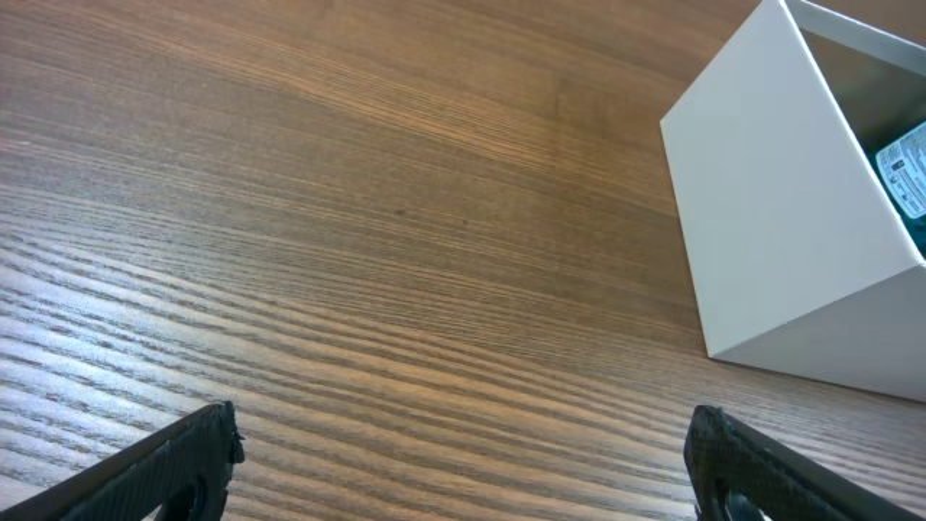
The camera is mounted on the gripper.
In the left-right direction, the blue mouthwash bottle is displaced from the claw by 29 cm right.
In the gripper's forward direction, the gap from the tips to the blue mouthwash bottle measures 23 cm.
